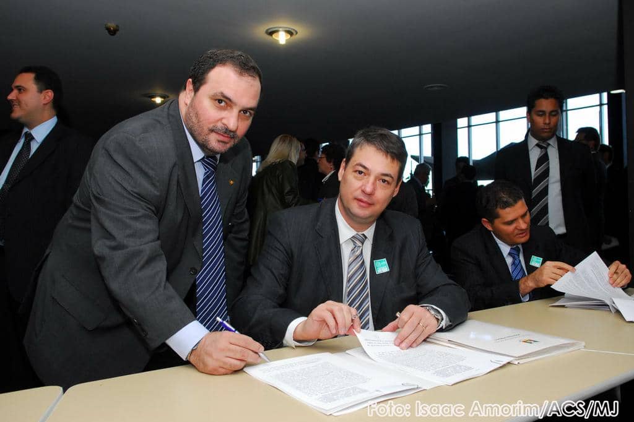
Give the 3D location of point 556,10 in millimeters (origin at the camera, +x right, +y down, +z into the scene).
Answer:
(2183, -1828, 4754)

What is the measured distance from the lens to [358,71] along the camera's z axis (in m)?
6.84

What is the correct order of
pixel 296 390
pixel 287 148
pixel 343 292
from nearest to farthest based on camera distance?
1. pixel 296 390
2. pixel 343 292
3. pixel 287 148

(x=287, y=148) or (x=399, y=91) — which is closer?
(x=287, y=148)

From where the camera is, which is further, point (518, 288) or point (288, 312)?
point (518, 288)

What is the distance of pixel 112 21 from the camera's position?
5.08m

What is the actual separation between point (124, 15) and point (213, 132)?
3.92 meters

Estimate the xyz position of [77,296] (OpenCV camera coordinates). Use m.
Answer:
(-0.72, 0.25, 1.56)

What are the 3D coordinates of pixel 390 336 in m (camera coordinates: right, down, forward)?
(0.23, 0.39, 1.61)

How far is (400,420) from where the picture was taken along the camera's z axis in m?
1.07

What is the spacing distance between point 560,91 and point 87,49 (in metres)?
5.03

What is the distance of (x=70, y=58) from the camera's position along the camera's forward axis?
6.32 meters

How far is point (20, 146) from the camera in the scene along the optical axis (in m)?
3.01

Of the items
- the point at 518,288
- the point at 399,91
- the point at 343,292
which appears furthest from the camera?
the point at 399,91

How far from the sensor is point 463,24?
5.11 meters

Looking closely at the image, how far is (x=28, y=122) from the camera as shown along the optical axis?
9.84 feet

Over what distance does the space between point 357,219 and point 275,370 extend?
0.82 m

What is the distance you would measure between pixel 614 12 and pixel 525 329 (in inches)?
170

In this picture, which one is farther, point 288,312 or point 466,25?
point 466,25

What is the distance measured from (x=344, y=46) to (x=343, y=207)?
4.15 meters

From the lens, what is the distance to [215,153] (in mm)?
1735

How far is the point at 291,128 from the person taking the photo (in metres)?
11.3

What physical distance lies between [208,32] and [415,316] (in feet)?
14.9
